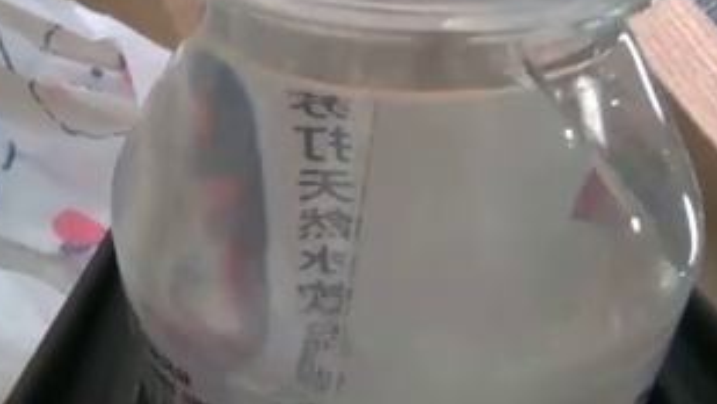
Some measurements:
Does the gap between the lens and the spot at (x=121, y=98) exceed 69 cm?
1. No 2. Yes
1
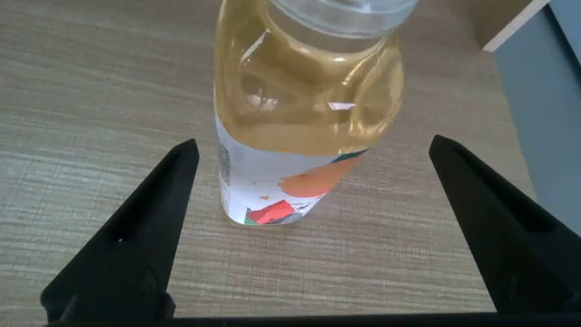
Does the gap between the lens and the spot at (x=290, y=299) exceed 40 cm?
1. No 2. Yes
1
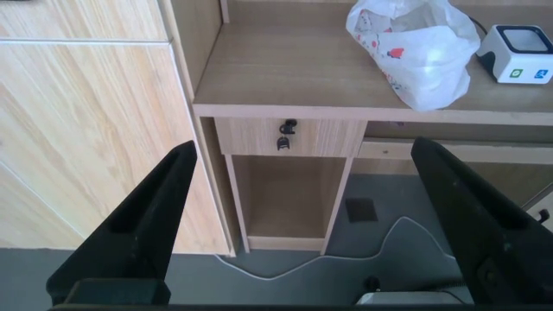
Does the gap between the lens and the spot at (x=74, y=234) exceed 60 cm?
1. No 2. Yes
2
